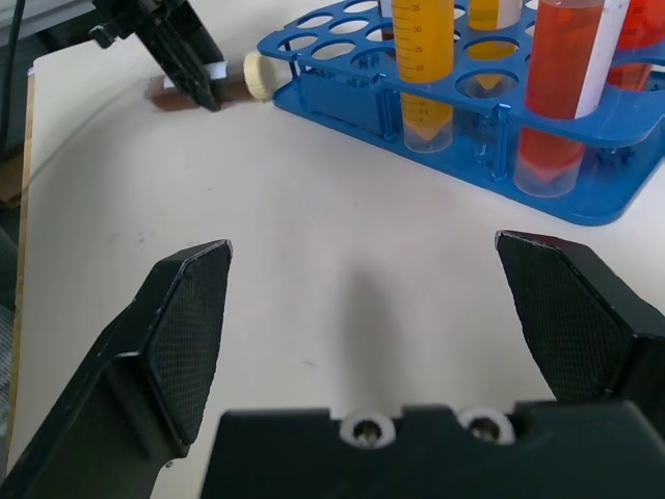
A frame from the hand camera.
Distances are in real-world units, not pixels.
How far are the point at (309, 299) and the point at (424, 268) from each other? A rough figure will do.
Answer: It comes to 2 inches.
Depth reading at the point at (451, 197)? A rough figure will do.
Answer: It's about 8 inches away.
Estimate the distance from the camera to the point at (309, 299). A rough figure will do.
Answer: That's 7 inches.
